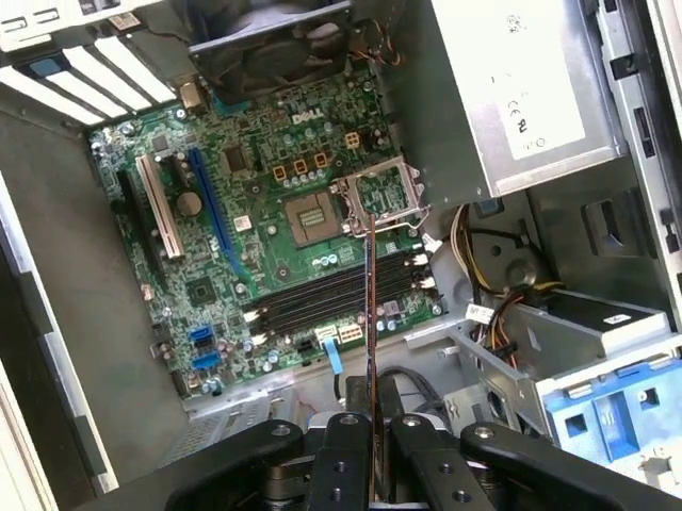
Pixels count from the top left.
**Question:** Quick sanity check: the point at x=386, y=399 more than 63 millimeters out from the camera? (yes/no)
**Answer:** yes

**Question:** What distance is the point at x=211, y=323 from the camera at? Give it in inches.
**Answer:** about 14.3 inches

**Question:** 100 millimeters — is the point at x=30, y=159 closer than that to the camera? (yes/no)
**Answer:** no

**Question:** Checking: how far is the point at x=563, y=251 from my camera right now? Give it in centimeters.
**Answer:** about 35.1 centimeters

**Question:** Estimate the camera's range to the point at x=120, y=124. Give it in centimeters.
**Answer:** about 34.8 centimeters

